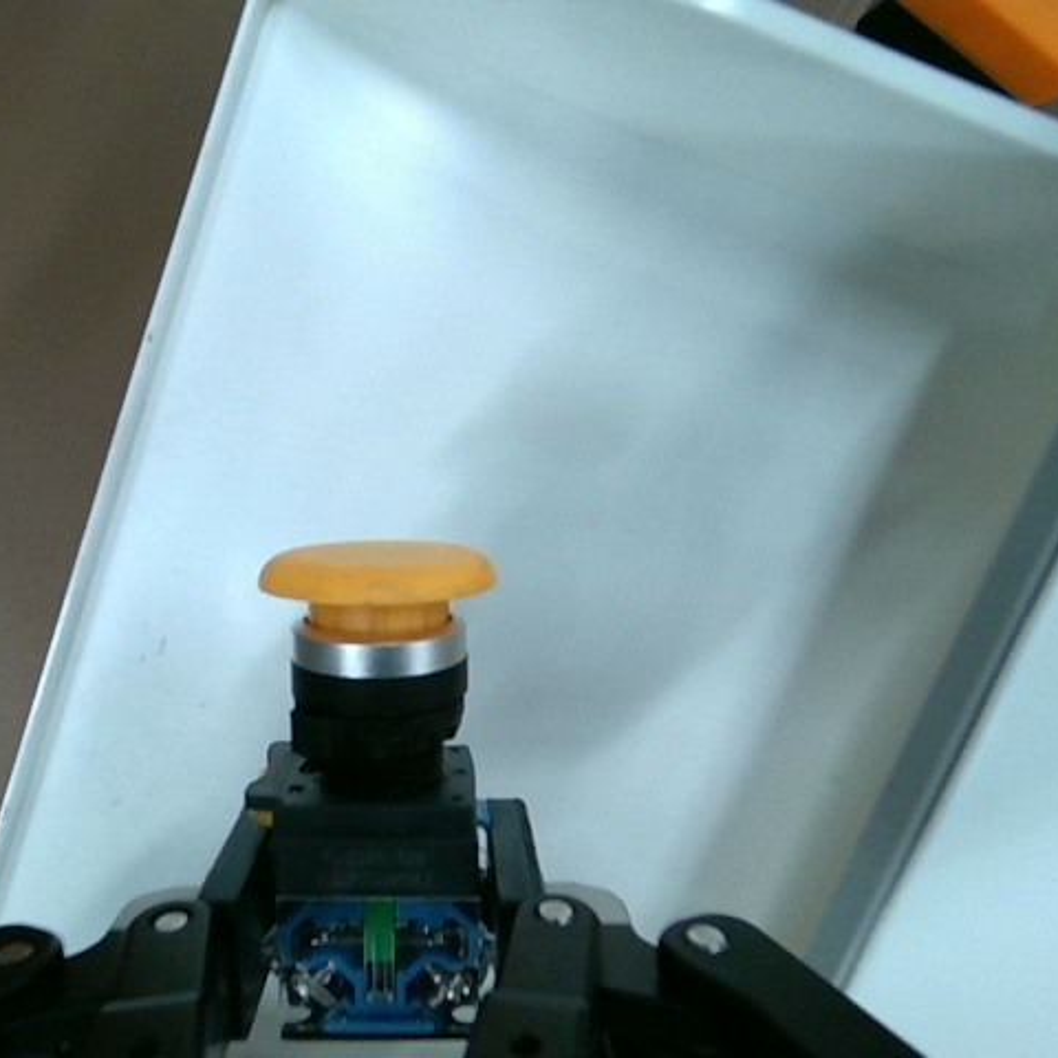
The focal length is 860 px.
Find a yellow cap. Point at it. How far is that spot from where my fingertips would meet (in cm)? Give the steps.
Where the fingertips would meet: at (382, 843), depth ≈ 16.4 cm
Yellow cap: at (369, 589), depth ≈ 13.4 cm
Ahead = object depth - fingertip depth = 13.4 - 16.4 = -3.0 cm
Right of the fingertips ≈ 0.0 cm
Down from the fingertips ≈ -5.1 cm
Distance = √(ahead² + right² + down²) = √((-3.0)² + 0.0² + (-5.1)²) = 5.9 cm
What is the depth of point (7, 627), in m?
0.429
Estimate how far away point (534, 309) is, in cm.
19.0
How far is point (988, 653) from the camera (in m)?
0.135
